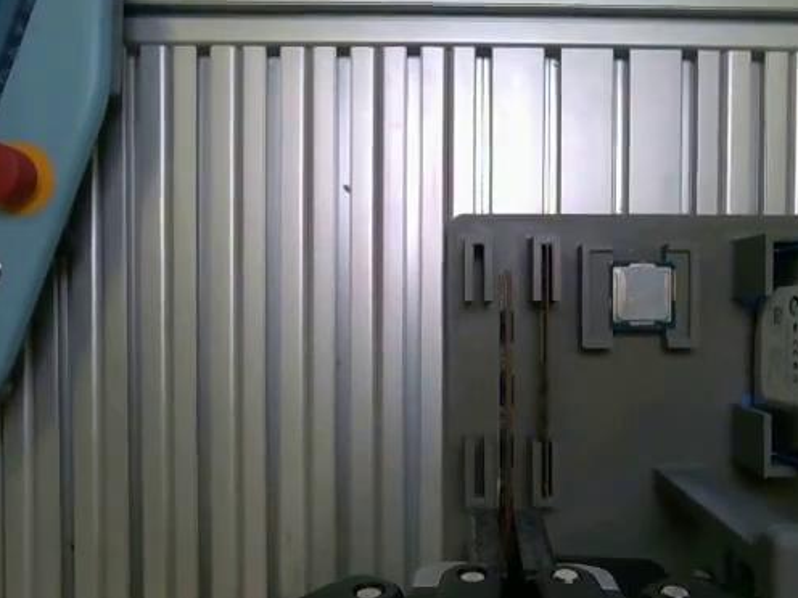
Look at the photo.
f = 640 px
Ignore everything else; how wide is the square silver processor, in cm?
3.4
How far does the camera sit from the square silver processor, in cm?
34.4
